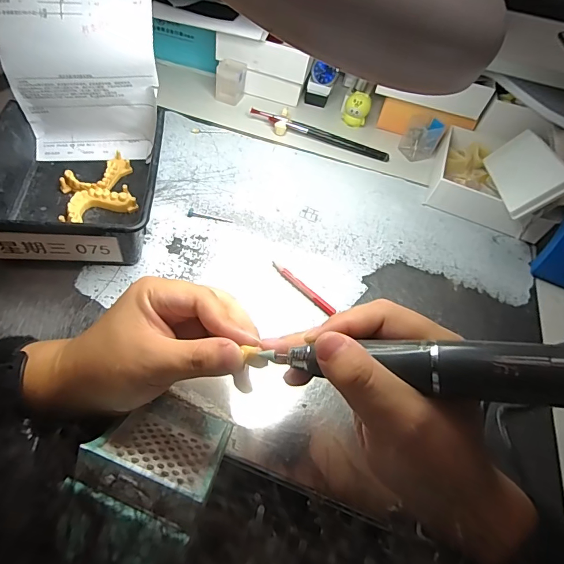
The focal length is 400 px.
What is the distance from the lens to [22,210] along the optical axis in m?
0.384

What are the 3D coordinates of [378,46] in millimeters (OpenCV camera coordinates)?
(41, -102, 169)

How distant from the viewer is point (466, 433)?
212mm

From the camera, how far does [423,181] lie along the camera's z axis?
0.519 meters

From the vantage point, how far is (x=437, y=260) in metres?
0.443

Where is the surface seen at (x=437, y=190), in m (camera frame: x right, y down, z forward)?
(0.175, -0.106, 0.470)

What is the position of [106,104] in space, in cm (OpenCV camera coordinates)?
(-18.9, -19.2, 39.9)

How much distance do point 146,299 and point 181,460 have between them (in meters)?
0.106

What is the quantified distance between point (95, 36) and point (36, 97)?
0.316 ft

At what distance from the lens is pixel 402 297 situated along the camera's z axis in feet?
1.334

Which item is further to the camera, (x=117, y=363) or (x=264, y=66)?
(x=264, y=66)

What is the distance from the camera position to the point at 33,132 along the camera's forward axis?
41.3 centimetres

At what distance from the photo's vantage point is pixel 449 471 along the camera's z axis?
0.209 metres

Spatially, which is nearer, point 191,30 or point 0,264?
point 0,264

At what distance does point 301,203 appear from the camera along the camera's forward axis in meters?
0.458

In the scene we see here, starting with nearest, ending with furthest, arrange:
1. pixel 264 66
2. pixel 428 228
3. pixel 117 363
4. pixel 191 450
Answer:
pixel 117 363, pixel 191 450, pixel 428 228, pixel 264 66

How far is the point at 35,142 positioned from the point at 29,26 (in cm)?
12.6

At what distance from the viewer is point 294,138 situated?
526 mm

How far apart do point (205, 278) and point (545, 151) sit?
1.229 ft

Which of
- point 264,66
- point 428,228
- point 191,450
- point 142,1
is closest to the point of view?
point 191,450

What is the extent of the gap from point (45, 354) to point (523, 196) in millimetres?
442

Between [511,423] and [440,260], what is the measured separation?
164 millimetres

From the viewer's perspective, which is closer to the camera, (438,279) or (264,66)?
(438,279)
